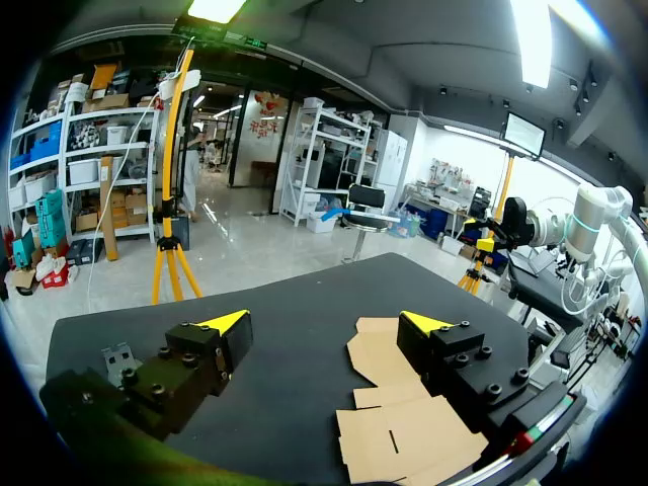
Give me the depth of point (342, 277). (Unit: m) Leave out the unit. 0.61
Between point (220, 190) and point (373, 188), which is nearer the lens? point (373, 188)
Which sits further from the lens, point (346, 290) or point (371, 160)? point (371, 160)
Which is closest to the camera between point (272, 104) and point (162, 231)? point (162, 231)
